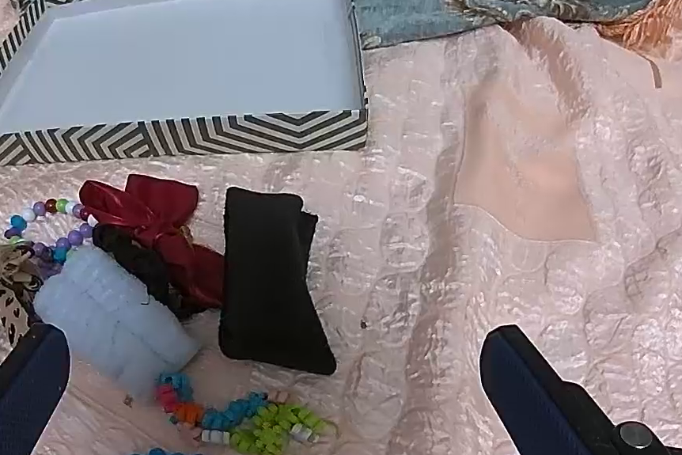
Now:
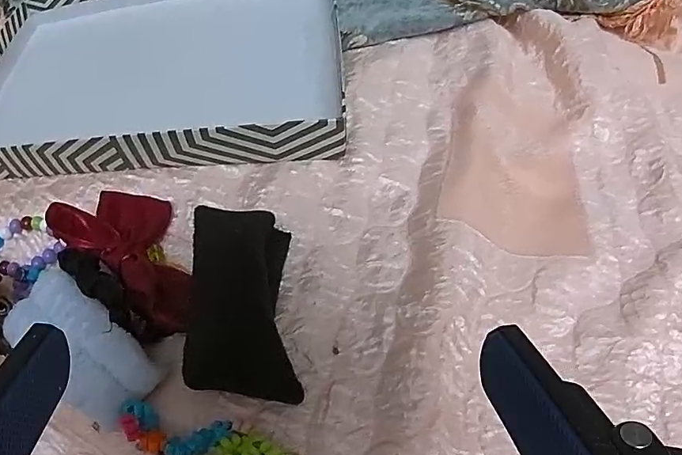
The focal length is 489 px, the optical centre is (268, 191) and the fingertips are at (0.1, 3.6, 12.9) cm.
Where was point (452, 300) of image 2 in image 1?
[473, 277]
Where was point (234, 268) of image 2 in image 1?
[265, 247]
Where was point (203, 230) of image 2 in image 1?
[234, 211]
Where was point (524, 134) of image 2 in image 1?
[532, 131]
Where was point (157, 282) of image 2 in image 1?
[191, 258]
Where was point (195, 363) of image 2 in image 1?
[231, 336]
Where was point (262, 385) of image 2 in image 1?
[296, 357]
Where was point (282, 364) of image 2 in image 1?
[317, 335]
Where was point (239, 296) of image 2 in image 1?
[270, 273]
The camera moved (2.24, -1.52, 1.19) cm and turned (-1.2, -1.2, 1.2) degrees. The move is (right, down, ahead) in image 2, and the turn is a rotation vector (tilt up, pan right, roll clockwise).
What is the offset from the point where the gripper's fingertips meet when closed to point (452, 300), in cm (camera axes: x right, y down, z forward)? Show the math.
In image 1: (473, 277)
Lens distortion: large, but it has little effect on this depth
Corrected for the turn = (473, 277) rotated by (1.2, 1.2, -1.2) degrees = (486, 263)
Parallax in y = 263 - 300 = -37 px
Pixels from centre = 263 - 191 = 72 px
Depth = (focal length × move down - pixels from centre × move ahead) / parallax = (489 × (-1.52) - 72 × 1.19) / (-37) = (-743.28 - 85.68) / (-37) = -828.96 / (-37) = 22.4 cm
Right of the camera ≈ 9.0 cm
Down from the camera ≈ 5.3 cm
From the fingertips = (right, down, depth) - fingertips = (9.0, 5.3, 22.4) - (0.1, 3.6, 12.9) = (8.9, 1.7, 9.5) cm
If I closed now, would that point be between the fingertips? no
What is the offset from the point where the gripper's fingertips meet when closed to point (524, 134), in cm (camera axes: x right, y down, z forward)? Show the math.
In image 1: (532, 131)
Lens distortion: too large to triangulate
Estimated depth ≈ 30.3 cm
Right of the camera ≈ 17.8 cm
Down from the camera ≈ -4.0 cm
From the fingertips = (right, down, depth) - fingertips = (17.8, -4.0, 30.3) - (0.1, 3.6, 12.9) = (17.7, -7.6, 17.4) cm
If I closed now, would that point be between the fingertips? no
